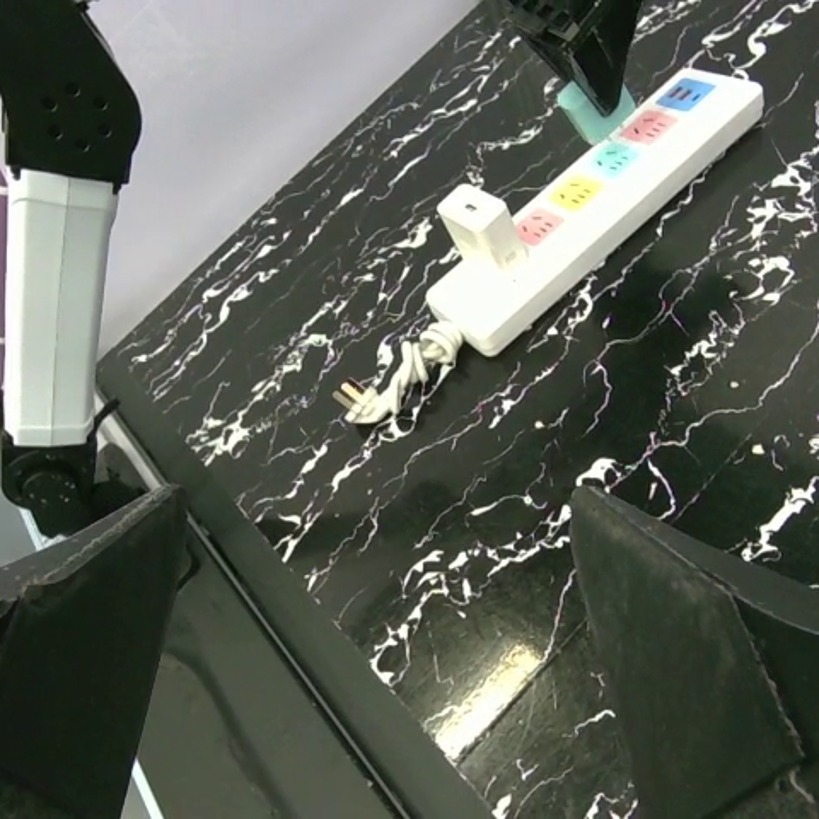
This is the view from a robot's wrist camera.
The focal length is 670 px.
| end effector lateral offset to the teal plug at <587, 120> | Right: 15.6cm |
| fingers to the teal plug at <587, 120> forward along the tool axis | 40.7cm |
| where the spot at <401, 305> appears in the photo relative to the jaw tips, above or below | Above |
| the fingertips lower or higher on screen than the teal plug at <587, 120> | Lower |
